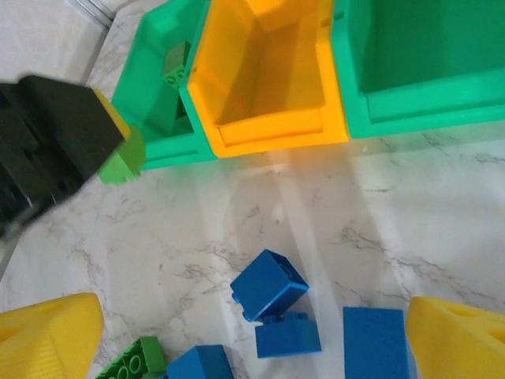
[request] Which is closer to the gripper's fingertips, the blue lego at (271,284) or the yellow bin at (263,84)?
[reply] the blue lego
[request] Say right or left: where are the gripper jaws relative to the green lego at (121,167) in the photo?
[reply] right
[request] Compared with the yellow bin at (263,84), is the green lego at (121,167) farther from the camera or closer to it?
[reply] closer
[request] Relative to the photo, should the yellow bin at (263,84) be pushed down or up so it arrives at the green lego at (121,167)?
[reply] down
